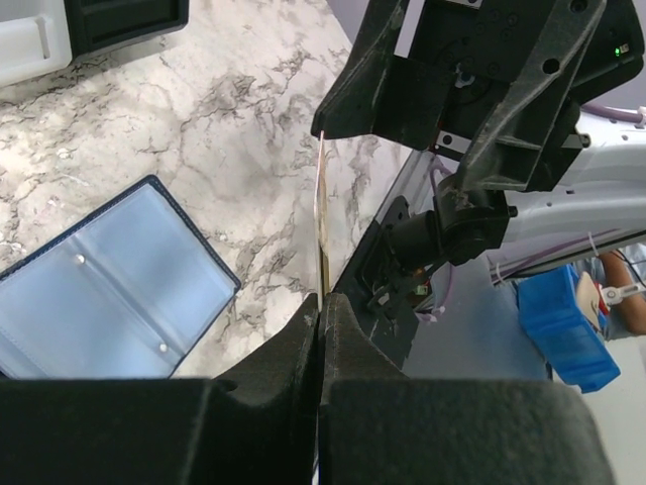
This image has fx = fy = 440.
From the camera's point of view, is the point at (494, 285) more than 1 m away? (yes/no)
no
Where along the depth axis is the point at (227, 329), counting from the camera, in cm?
about 31.9 cm
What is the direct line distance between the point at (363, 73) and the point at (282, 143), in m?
about 0.228 m
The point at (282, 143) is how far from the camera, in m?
about 0.450 m
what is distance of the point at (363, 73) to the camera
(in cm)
about 23.1 cm
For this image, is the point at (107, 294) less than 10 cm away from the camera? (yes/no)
no
